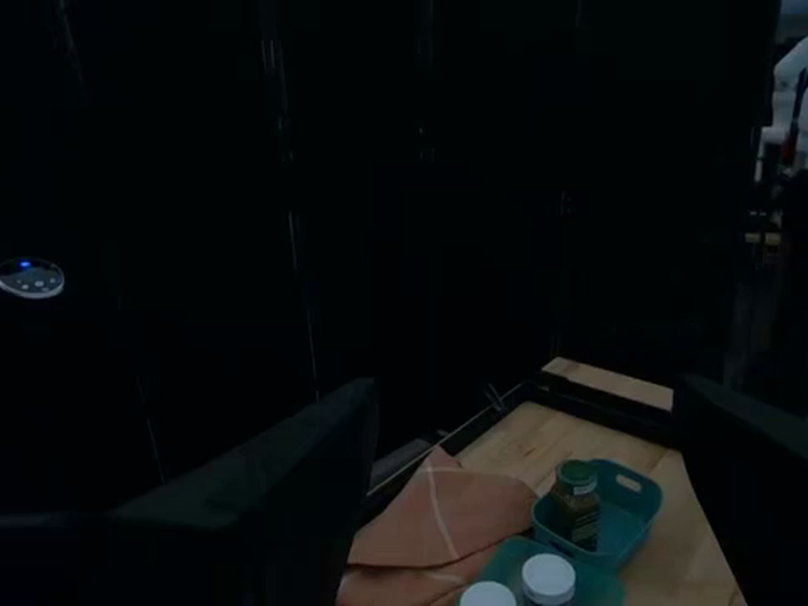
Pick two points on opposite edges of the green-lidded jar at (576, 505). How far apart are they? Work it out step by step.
Real size: about 4.7 cm
Edge pixels: (556, 505), (600, 505)
Apparent size = 600 - 556 = 44 px
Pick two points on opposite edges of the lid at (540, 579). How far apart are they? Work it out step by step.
Real size: about 4.4 cm
Edge pixels: (522, 579), (574, 579)
Apparent size = 574 - 522 = 52 px
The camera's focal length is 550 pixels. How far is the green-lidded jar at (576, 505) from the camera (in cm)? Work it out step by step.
Distance from the camera = focal length * real size / apparent size = 550 * 4.7 / 44 = 58.8 cm
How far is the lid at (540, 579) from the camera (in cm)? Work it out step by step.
Distance from the camera = focal length * real size / apparent size = 550 * 4.4 / 52 = 46.5 cm
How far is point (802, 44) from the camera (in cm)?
226.8
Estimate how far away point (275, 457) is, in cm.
7.0
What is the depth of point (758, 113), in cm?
131.5
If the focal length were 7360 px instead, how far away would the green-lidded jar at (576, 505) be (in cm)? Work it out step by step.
Distance from the camera = focal length * real size / apparent size = 7360 * 4.7 / 44 = 786.2 cm
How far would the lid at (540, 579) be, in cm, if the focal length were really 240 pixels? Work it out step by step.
Distance from the camera = focal length * real size / apparent size = 240 * 4.4 / 52 = 20.3 cm
